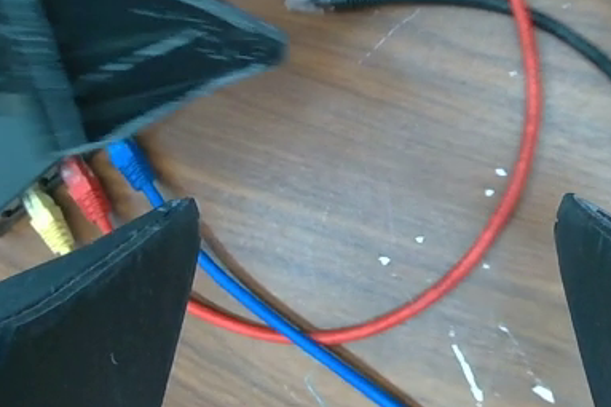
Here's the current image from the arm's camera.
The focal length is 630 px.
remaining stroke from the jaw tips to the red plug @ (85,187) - 10 cm
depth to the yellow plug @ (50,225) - 32 cm
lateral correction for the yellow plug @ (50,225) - left: 17 cm
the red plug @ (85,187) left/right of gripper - left
